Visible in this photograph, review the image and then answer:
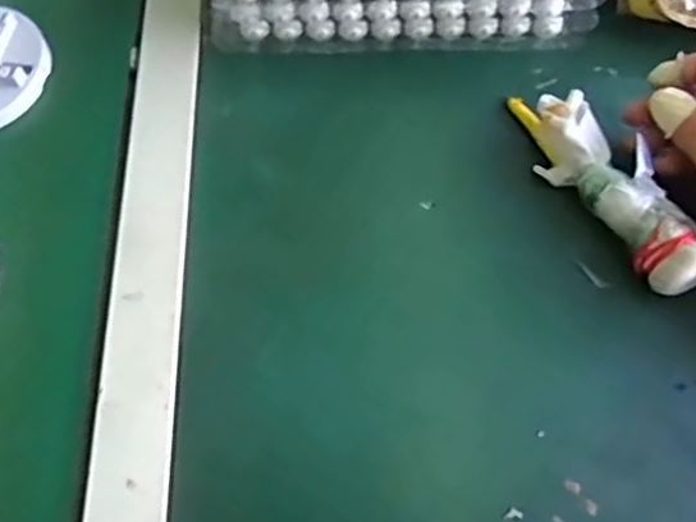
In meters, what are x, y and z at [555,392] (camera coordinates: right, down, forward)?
(0.109, 0.068, 0.399)

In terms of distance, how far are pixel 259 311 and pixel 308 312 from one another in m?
0.028

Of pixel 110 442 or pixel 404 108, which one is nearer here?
pixel 110 442

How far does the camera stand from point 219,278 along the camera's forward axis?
40.9 centimetres

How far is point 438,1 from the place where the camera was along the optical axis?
46.0 cm

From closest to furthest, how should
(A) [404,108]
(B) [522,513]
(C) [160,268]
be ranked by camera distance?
(B) [522,513]
(C) [160,268]
(A) [404,108]

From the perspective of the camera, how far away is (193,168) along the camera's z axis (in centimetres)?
43.8

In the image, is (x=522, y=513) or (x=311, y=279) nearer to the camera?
(x=522, y=513)

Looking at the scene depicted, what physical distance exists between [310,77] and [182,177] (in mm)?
105

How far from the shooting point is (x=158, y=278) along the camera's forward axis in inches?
16.09

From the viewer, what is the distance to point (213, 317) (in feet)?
1.323

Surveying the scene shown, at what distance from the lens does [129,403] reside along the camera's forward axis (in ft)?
1.261

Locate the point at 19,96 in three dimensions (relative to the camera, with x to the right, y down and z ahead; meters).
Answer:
(-0.214, -0.107, 0.453)

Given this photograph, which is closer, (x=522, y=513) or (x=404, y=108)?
(x=522, y=513)

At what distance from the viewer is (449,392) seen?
0.398 metres

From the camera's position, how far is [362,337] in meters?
0.406

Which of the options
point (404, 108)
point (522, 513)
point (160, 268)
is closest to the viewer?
point (522, 513)

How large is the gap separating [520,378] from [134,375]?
20.5cm

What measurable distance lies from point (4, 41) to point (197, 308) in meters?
0.232

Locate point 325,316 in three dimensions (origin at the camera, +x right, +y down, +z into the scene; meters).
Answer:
(-0.013, 0.030, 0.407)

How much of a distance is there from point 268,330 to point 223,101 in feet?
0.504

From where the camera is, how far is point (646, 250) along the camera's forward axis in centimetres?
41.2

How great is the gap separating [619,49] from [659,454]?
26.1 cm
